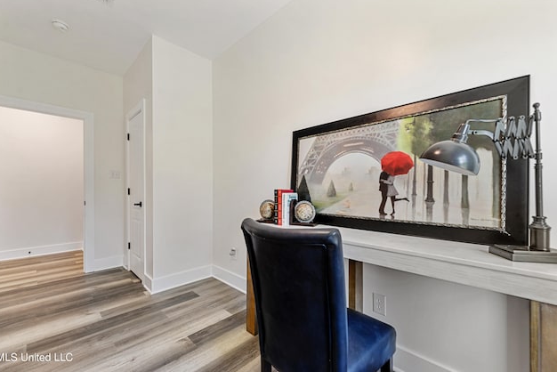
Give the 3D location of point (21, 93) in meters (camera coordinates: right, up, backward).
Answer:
(-3.01, 1.09, -2.78)

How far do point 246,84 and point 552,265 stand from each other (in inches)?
101

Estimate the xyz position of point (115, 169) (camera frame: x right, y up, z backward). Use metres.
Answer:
(-2.34, 0.24, -3.40)

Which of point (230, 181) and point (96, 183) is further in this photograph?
point (96, 183)

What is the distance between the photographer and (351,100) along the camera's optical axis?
1.68 m

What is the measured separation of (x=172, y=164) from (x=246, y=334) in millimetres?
1898

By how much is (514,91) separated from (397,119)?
50 centimetres

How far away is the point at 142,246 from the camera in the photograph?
9.13ft

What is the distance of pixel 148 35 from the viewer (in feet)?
8.32

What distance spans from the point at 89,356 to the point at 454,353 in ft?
7.19

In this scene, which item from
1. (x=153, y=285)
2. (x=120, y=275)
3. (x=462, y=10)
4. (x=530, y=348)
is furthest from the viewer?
(x=120, y=275)

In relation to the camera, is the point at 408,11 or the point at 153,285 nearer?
the point at 408,11

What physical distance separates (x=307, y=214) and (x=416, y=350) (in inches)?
39.8

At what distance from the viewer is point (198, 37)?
2591 mm

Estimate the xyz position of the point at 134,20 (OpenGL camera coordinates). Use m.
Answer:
(-1.40, 1.62, -2.31)

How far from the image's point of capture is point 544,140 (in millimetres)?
1019

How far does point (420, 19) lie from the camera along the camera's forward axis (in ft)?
4.47

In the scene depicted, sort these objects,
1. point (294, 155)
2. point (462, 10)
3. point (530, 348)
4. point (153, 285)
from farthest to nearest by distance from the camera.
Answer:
point (153, 285)
point (294, 155)
point (462, 10)
point (530, 348)

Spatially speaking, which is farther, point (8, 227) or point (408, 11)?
point (8, 227)

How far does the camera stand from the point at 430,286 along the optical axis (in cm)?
130

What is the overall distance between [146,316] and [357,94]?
2481 millimetres

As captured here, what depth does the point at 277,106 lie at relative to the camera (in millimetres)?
2228

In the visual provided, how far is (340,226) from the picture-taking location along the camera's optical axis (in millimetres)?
1696
